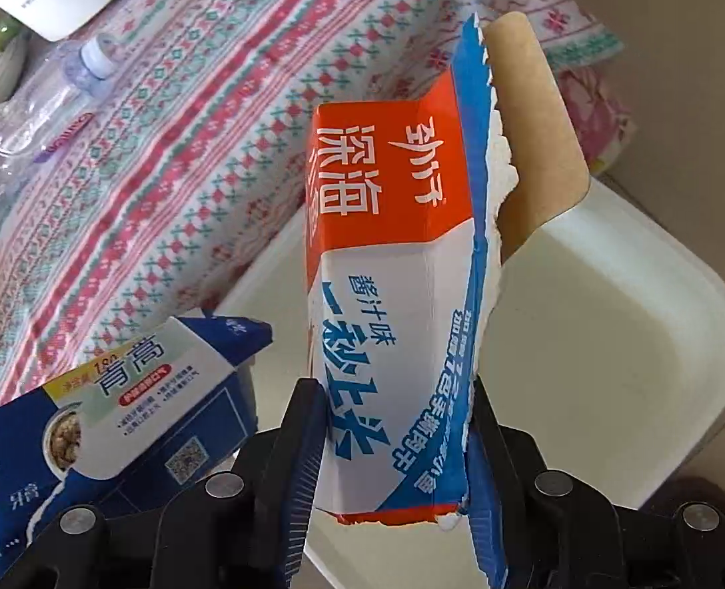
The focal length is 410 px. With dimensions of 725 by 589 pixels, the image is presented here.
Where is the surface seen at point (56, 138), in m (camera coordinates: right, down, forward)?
(-0.235, -0.112, 0.281)

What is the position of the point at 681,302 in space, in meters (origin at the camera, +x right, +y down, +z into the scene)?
(0.150, 0.007, 0.181)

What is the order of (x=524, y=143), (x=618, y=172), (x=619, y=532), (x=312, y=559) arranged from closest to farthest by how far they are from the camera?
1. (x=619, y=532)
2. (x=524, y=143)
3. (x=312, y=559)
4. (x=618, y=172)

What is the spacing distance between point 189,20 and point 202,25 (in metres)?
0.020

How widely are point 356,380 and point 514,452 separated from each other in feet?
0.137

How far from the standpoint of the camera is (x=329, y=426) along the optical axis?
0.111 meters

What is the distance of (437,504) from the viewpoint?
0.103 m

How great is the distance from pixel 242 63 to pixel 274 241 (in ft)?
0.335

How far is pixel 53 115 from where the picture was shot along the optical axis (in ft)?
0.901

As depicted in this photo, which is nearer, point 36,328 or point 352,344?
point 352,344

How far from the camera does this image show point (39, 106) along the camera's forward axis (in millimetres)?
279

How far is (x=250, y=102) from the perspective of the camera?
219 mm

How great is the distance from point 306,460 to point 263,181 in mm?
160

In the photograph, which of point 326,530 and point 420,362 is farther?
point 326,530

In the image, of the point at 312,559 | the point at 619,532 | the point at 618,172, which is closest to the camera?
the point at 619,532

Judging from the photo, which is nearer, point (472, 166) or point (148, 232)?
point (472, 166)

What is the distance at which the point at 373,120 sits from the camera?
0.409 ft

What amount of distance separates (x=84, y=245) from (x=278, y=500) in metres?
0.243

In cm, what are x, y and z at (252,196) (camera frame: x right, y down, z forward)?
(-5.5, -4.8, 22.1)

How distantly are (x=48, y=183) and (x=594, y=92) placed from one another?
1.335 ft

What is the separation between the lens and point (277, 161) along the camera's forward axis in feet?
0.710

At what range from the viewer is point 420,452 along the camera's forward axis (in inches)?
4.23

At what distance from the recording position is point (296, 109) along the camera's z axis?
0.210 m
